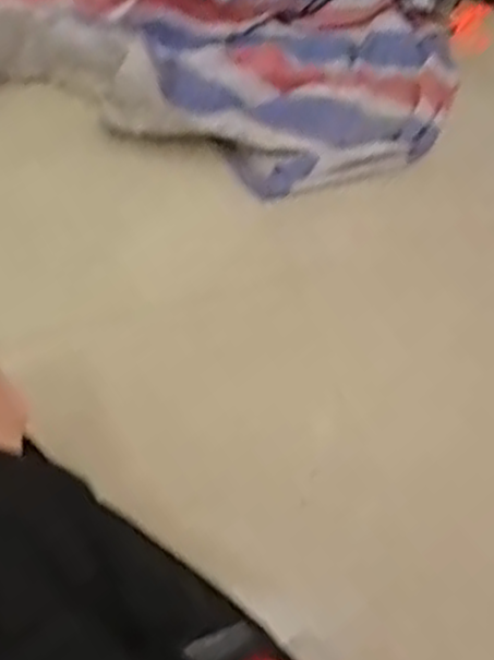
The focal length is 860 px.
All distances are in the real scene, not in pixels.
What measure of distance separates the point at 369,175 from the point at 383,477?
1.558 feet

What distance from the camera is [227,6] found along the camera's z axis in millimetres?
1428

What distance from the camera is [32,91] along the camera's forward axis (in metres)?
1.284

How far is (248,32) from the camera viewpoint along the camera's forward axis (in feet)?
4.639

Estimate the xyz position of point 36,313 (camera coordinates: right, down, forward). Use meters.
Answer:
(-0.245, -0.020, 1.014)

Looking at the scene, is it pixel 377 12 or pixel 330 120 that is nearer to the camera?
pixel 330 120

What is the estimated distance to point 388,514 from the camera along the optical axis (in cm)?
82.2

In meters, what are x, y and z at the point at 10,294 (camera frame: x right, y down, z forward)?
(-0.286, -0.044, 1.051)

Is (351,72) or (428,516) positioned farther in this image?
(351,72)

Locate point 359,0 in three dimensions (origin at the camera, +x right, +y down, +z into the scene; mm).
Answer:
(195, -571, 1441)

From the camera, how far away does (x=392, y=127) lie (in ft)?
3.894

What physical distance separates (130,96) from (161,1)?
291 mm

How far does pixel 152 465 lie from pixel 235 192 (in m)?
0.435

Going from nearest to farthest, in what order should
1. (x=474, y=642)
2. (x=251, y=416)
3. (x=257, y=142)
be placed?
(x=474, y=642)
(x=251, y=416)
(x=257, y=142)

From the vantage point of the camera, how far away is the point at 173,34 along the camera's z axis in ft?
4.555

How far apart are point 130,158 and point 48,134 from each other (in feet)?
0.435

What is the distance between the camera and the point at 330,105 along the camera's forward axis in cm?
124.3

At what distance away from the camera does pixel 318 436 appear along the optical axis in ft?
2.790

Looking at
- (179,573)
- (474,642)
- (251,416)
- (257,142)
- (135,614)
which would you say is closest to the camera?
(135,614)

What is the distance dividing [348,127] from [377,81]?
10.1 cm

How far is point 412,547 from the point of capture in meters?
0.808

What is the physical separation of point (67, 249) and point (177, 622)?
61.8 centimetres

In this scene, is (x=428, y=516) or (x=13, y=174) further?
(x=13, y=174)
